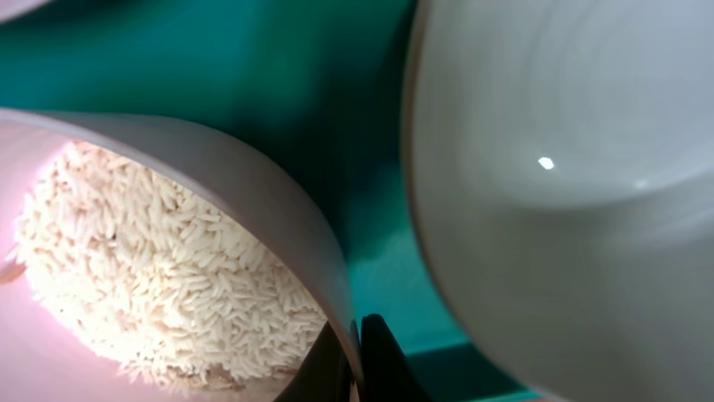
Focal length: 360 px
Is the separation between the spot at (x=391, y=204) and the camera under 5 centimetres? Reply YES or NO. NO.
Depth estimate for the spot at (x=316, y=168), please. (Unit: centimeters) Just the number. 10.1
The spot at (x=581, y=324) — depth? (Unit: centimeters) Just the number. 8.2
